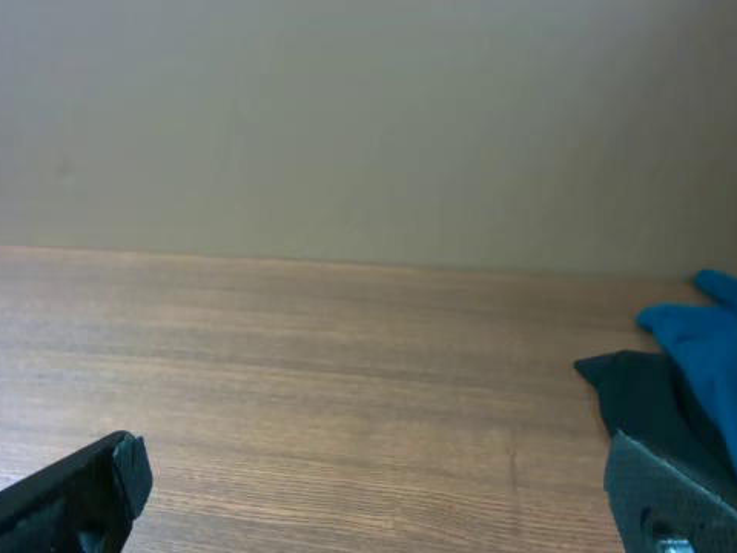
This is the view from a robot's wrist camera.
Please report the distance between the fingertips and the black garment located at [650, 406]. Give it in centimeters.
34.7 cm

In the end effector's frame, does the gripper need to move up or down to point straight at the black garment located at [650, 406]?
down

